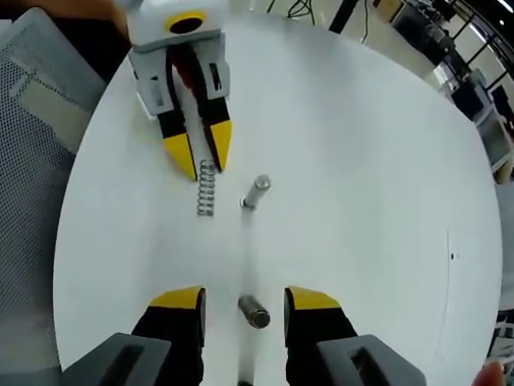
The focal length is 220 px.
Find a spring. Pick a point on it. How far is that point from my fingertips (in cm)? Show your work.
Where the fingertips would meet: at (243, 295), depth ~ 12.5 cm
Spring: at (207, 168), depth ~ 21.1 cm
Forward = object depth - fingertip depth = 21.1 - 12.5 = 8.6 cm
Right of the fingertips ~ -3.4 cm
Down from the fingertips ~ -8.9 cm
Total distance = sqrt(forward**2 + right**2 + down**2) = sqrt(8.6**2 + (-3.4)**2 + (-8.9)**2) = 12.8 cm
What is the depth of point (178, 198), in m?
0.198
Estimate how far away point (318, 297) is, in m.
0.086
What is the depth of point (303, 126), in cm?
24.6
